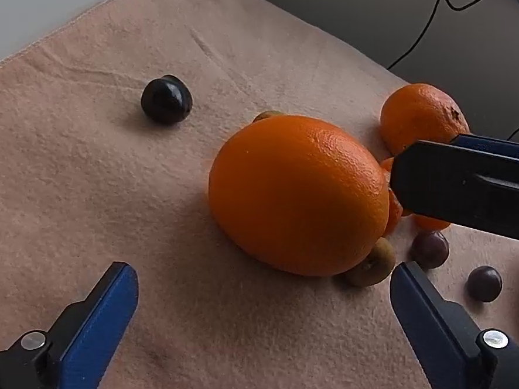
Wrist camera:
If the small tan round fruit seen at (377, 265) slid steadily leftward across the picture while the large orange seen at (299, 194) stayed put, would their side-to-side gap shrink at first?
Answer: Yes.
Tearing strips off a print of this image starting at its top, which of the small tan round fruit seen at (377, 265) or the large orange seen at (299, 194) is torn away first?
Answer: The large orange.
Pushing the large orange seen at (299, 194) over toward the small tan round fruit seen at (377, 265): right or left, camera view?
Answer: Right.
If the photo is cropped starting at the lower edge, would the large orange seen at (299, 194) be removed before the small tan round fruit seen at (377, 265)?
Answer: No.
